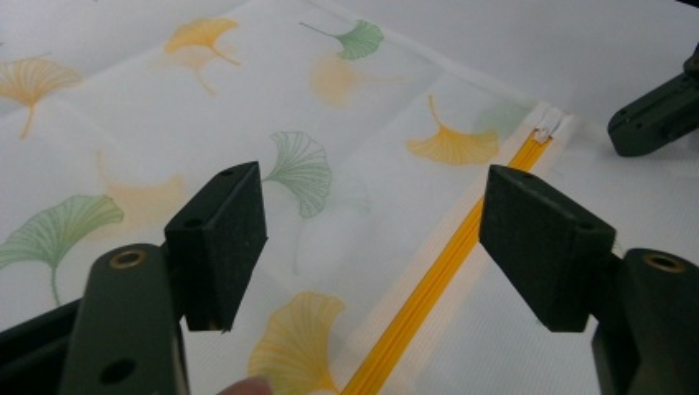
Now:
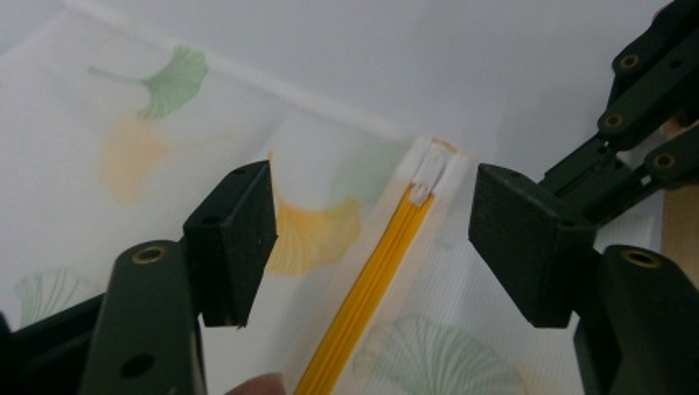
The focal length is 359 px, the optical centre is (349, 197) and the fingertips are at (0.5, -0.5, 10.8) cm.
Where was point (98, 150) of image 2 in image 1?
[311, 71]
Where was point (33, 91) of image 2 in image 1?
[263, 30]
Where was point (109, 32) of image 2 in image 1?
[309, 3]
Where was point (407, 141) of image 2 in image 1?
[531, 105]
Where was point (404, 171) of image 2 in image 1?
[530, 121]
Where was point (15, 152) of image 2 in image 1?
[255, 63]
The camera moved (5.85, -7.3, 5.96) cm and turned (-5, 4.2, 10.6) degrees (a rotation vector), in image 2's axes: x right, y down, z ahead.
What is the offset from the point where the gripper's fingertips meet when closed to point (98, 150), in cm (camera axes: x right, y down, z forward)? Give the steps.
Same point in image 1: (311, 71)
Lens distortion: small
With the camera's turn undone = (311, 71) rotated by (5, -4.2, -10.6) degrees = (256, 45)
Shift in x = 256 - 98 = 158 px
Pixels from centre = 256 - 349 = -93 px
Depth = (focal length · move right - pixels from centre · move ahead) / shift = (359 · 5.85 - (-93) · 5.96) / 158 = (2100.15 - (-554.28)) / 158 = 2654.43 / 158 = 16.8 cm
Right of the camera ≈ -11.9 cm
Down from the camera ≈ -2.2 cm
From the fingertips = (right, down, depth) - fingertips = (-11.9, -2.2, 16.8) - (0.5, -0.5, 10.8) = (-12.4, -1.7, 6.0) cm
Between the fingers? no
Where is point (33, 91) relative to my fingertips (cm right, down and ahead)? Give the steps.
Same point in image 1: (263, 30)
Lens distortion: small
With the camera's turn undone = (263, 30) rotated by (5, -4.2, -10.6) degrees = (196, 9)
Shift in x = 196 - 33 = 163 px
Pixels from centre = 196 - 349 = -153 px
Depth = (focal length · move right - pixels from centre · move ahead) / shift = (359 · 5.85 - (-153) · 5.96) / 163 = (2100.15 - (-911.88)) / 163 = 3012.03 / 163 = 18.5 cm
Right of the camera ≈ -16.5 cm
Down from the camera ≈ -5.6 cm
From the fingertips = (right, down, depth) - fingertips = (-16.5, -5.6, 18.5) - (0.5, -0.5, 10.8) = (-17.0, -5.1, 7.7) cm
Between the fingers? no
